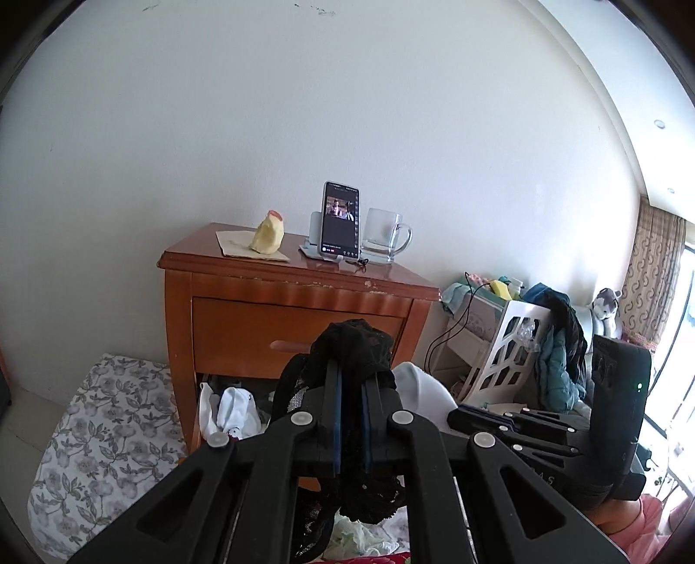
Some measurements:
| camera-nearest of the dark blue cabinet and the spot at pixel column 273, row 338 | Not visible. |
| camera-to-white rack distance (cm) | 85 |
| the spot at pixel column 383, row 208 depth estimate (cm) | 80 |
